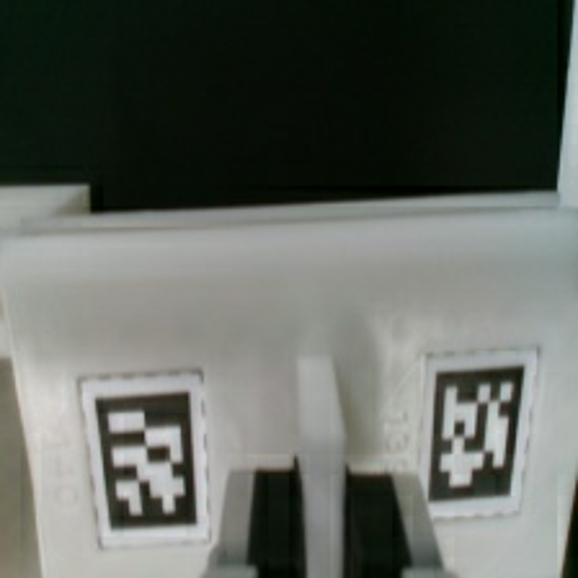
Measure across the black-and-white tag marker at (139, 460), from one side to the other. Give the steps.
True span ≈ 3.3 cm
Edge pixels: (91, 464), (204, 455)
Apparent span = sqrt((204 - 91)^2 + (464 - 455)^2) = 113 px
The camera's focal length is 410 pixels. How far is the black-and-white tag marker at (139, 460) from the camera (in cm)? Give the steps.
Depth = focal length * true span / apparent span = 410 * 3.3 / 113 = 12.0 cm
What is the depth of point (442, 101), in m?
0.15
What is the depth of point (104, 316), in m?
0.11
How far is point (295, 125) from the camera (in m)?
0.14
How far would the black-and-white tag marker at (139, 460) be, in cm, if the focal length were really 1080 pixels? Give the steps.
Depth = focal length * true span / apparent span = 1080 * 3.3 / 113 = 31.5 cm
